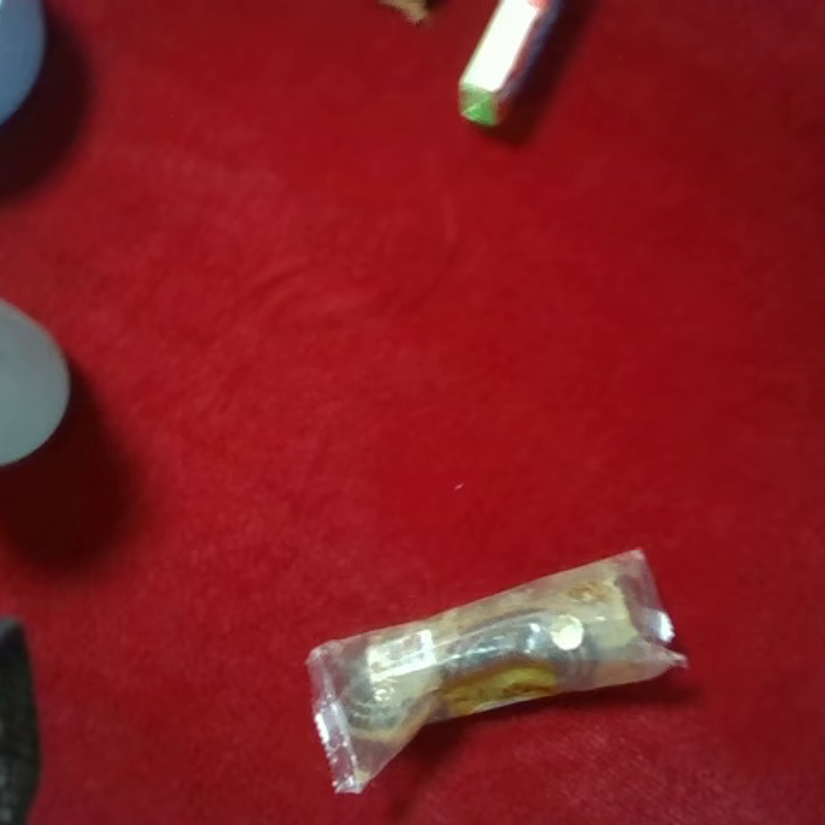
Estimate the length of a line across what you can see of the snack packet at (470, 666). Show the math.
Physical span ~ 13.8 cm
Edge pixels: (316, 727), (658, 594)
Span in pixels = sqrt((658 - 316)**2 + (727 - 594)**2) = 367 px
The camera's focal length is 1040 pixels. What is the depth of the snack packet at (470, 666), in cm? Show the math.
Distance = focal length * physical span / span in pixels = 1040 * 13.8 / 367 = 39.1 cm
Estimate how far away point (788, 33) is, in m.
0.45
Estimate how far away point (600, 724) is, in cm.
40.4
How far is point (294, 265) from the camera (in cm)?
45.7
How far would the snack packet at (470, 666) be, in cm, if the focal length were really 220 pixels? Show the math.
Distance = focal length * physical span / span in pixels = 220 * 13.8 / 367 = 8.3 cm
